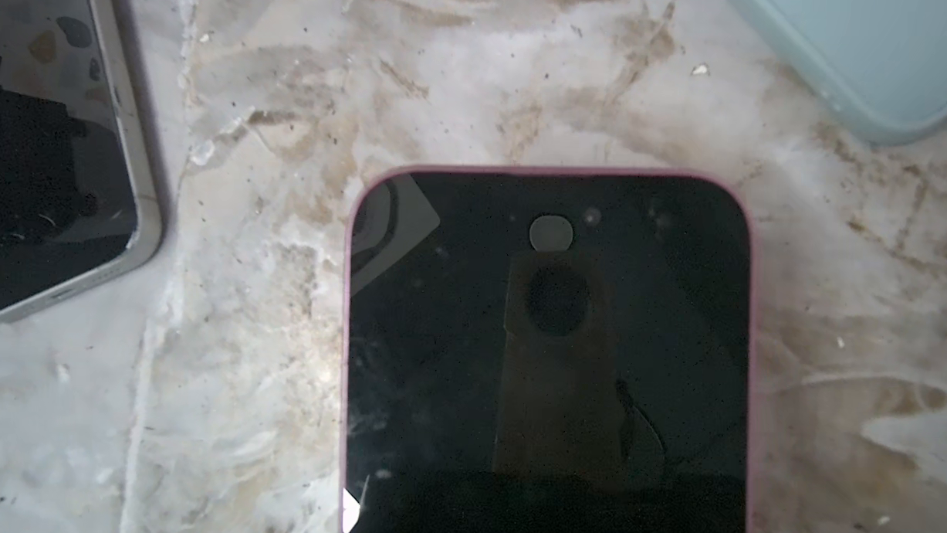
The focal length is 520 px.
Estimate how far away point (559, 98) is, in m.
0.15
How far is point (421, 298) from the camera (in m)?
0.09
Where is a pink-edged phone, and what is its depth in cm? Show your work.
Pixel: (547, 360)
Edge pixels: (344, 465), (745, 472)
Span in pixels = √((745 − 344)² + (472 − 465)²) = 401 px
True span ≈ 7.2 cm
Depth = focal length × true span ÷ span in pixels = 520 × 7.2 ÷ 401 = 9.3 cm
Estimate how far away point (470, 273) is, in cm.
9.3
